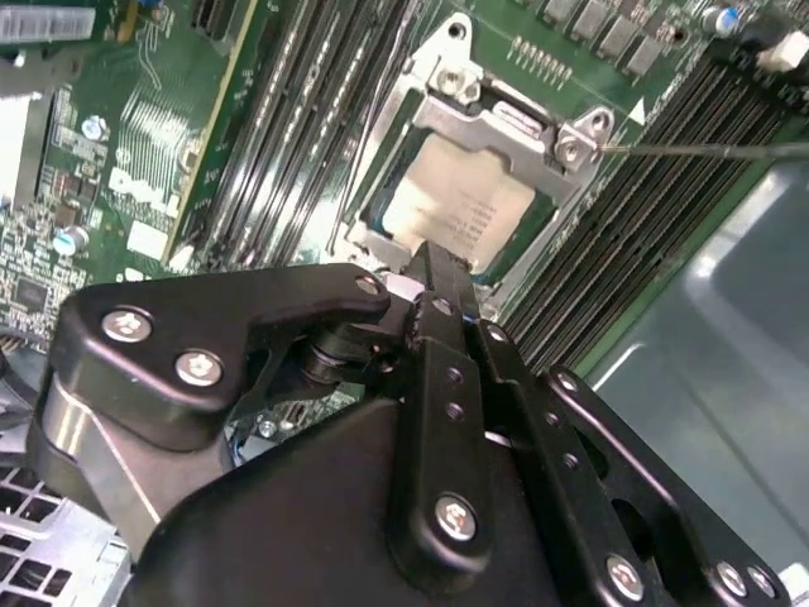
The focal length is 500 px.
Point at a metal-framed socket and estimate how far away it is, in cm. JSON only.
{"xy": [506, 116], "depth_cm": 15.7}
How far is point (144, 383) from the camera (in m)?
0.06
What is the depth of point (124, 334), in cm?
6.7
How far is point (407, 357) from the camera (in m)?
0.10
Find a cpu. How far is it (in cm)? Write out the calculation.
Position in the image: (445, 209)
Edges: (406, 173), (510, 236)
Apparent span = √((510 − 406)² + (236 − 173)²) = 122 px
Real span ≈ 4.4 cm
Distance from the camera = focal length × real span / apparent span = 500 × 4.4 / 122 = 18.0 cm
